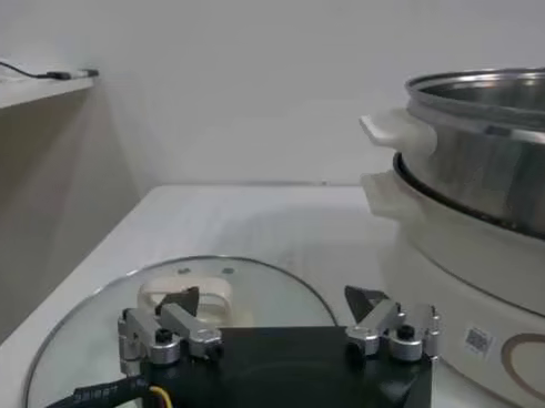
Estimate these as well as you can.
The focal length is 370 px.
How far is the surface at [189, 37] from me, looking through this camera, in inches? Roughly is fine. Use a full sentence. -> In this image, the depth of the surface at [189, 37] is roughly 24 inches.
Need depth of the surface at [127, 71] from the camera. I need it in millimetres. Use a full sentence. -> From the viewpoint of this photo, the surface at [127, 71] is 636 millimetres away.
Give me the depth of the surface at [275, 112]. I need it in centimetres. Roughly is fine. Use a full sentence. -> The estimated depth of the surface at [275, 112] from the camera is 65 centimetres.
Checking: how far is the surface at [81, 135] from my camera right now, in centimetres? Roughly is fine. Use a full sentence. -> The range from the camera to the surface at [81, 135] is 69 centimetres.
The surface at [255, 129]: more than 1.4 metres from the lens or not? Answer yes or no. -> No
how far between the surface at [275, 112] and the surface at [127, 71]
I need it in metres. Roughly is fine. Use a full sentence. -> The actual distance between the surface at [275, 112] and the surface at [127, 71] is close to 0.27 metres.
